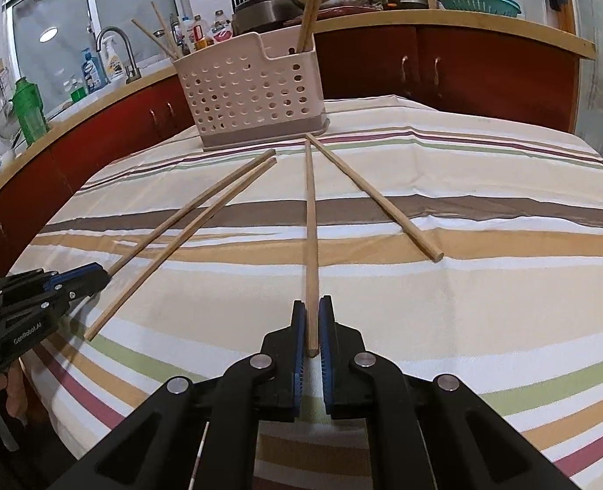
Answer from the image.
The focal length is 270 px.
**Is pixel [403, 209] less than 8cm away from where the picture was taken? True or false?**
false

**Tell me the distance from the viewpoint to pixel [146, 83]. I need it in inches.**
26.0in

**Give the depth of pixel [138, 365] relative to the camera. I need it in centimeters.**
12.4cm

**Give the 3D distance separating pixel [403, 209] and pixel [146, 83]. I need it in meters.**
0.916m

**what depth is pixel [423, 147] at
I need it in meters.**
0.237m

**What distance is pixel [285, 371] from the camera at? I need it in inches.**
3.0in

